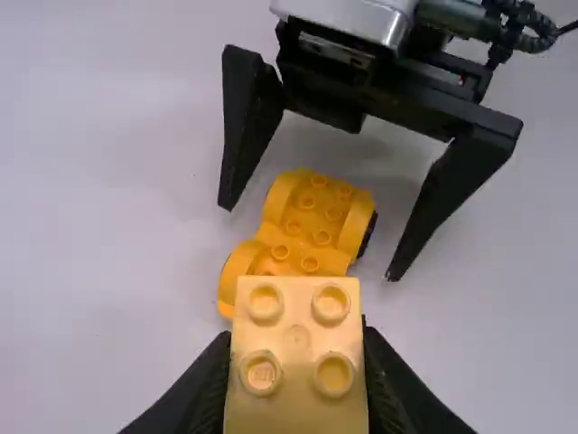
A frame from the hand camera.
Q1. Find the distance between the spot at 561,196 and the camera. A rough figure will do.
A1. 22 cm

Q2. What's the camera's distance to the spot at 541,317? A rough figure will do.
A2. 19 cm

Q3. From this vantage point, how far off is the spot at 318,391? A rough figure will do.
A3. 8 cm

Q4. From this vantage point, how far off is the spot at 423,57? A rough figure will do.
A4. 15 cm

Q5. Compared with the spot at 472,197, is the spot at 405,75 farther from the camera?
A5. nope

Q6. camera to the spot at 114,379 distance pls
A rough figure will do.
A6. 17 cm

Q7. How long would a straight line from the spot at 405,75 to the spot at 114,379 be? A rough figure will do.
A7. 20 cm

